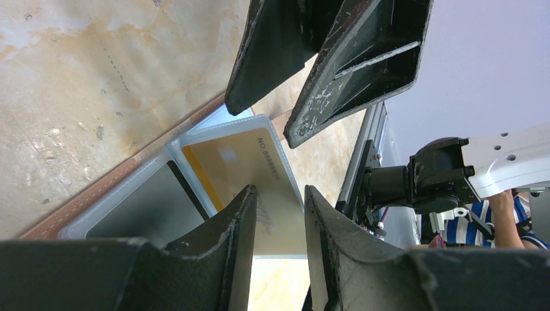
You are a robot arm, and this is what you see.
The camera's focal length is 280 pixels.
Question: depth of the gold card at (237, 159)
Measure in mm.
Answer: 143

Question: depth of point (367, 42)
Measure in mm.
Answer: 132

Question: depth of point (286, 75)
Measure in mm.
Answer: 171

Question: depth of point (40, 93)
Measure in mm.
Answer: 107

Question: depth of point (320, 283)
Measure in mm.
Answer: 87

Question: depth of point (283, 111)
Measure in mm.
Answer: 268

